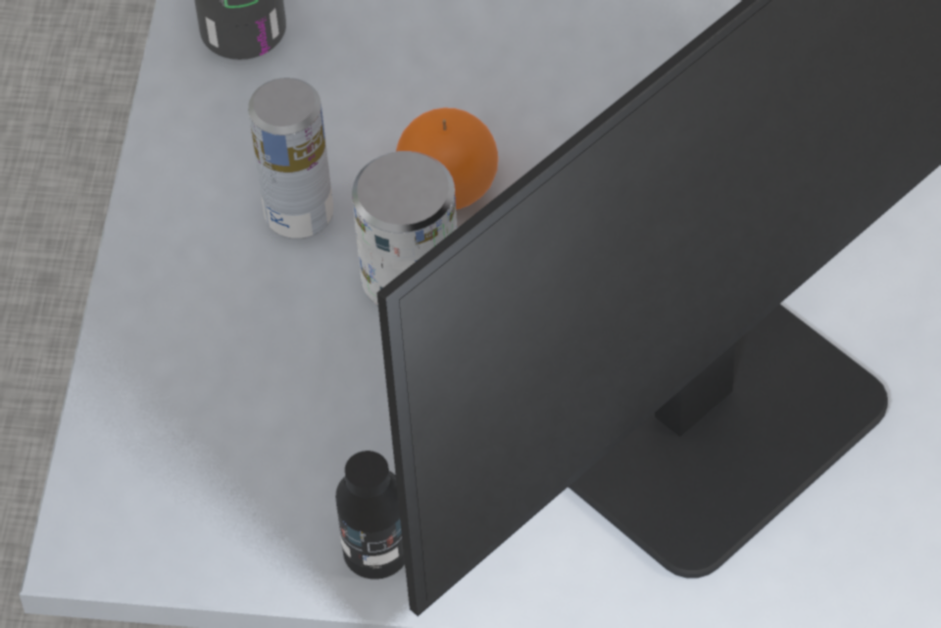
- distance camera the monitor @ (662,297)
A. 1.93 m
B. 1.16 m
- A
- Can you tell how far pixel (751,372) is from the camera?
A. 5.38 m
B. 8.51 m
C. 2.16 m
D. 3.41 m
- C
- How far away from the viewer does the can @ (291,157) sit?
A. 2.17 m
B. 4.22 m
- A
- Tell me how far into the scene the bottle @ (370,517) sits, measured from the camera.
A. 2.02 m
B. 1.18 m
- A
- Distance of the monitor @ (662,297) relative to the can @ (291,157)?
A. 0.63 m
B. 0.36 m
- B
